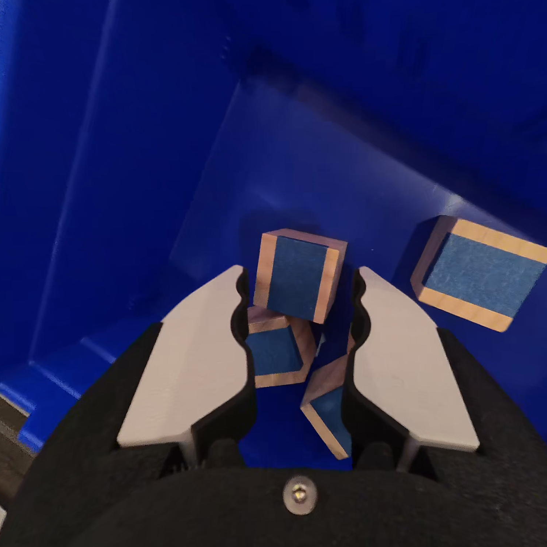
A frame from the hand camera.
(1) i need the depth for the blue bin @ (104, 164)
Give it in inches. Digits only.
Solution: 5
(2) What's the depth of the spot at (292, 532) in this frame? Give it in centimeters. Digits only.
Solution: 4
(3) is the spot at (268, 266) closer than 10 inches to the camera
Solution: Yes
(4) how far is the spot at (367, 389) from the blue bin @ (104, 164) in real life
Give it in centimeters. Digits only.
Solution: 14
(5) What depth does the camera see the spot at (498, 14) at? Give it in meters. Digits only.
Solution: 0.06
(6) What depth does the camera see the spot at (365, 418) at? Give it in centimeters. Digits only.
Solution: 7
